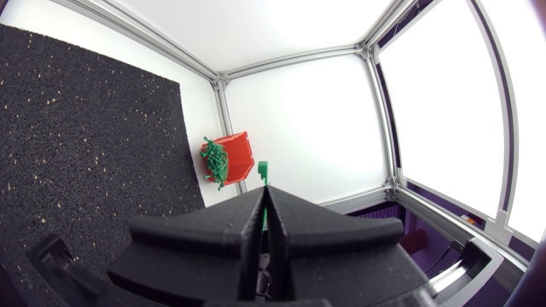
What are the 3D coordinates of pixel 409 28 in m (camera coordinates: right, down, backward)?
(0.510, -0.391, -0.457)

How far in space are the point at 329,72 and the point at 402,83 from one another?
0.349 meters

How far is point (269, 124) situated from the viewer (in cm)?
89.7

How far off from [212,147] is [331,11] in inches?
22.39

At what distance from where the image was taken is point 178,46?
509mm

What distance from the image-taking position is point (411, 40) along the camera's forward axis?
472 mm

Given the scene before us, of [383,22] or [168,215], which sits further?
[383,22]

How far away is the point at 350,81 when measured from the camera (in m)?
0.832

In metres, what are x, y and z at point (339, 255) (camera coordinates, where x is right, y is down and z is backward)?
(0.018, 0.028, -0.037)

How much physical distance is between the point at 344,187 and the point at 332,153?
7.17 inches

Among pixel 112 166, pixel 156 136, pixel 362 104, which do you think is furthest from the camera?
pixel 362 104

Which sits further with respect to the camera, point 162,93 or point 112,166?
point 162,93

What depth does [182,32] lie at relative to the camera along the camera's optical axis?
18.54 inches

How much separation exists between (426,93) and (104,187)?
0.890 meters

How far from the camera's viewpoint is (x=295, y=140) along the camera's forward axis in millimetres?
884

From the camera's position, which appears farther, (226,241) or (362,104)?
(362,104)

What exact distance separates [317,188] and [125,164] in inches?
31.73

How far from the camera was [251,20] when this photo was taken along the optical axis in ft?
1.672

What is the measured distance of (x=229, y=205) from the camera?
6.9 cm

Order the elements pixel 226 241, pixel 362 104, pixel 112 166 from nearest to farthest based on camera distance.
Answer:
pixel 226 241
pixel 112 166
pixel 362 104

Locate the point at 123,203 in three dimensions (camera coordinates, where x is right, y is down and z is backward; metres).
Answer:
(-0.237, 0.108, -0.248)

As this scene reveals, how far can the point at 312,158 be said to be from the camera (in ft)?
2.879

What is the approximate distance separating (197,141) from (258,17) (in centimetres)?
43.8
